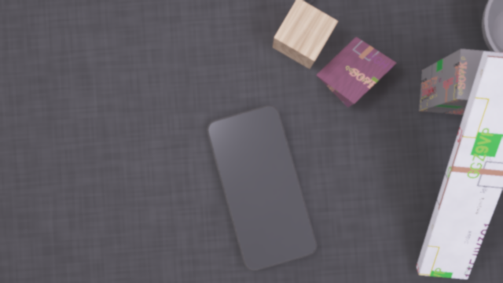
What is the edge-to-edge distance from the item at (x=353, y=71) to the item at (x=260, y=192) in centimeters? 5.1 cm
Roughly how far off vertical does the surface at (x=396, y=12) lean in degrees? 90°
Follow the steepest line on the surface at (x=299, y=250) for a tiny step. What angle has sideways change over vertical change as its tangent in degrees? 90°
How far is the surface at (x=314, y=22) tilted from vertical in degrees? 90°
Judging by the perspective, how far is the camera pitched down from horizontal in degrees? 88°
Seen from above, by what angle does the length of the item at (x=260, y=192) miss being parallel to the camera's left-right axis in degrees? 74°
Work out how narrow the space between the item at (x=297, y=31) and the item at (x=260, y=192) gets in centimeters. 4.9 cm
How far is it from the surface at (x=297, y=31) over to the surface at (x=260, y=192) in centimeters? 15.3 cm
